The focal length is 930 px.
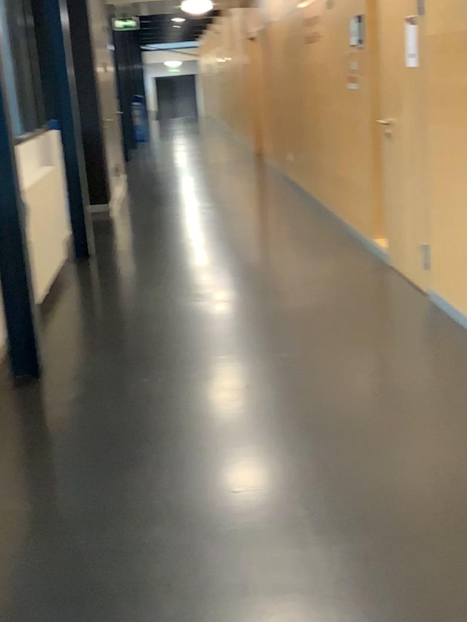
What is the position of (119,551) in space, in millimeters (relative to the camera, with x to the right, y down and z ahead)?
(-356, 754, 2927)

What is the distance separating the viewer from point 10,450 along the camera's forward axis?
3.81m

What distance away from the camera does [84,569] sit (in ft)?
9.30

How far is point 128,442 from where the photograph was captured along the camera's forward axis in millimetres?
3797

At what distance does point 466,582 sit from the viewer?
8.65ft

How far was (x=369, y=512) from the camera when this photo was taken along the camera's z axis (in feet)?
10.1

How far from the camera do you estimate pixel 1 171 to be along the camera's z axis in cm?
462

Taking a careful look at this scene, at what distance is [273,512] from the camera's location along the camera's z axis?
312 cm

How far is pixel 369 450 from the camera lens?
140 inches

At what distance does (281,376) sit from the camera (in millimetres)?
4414
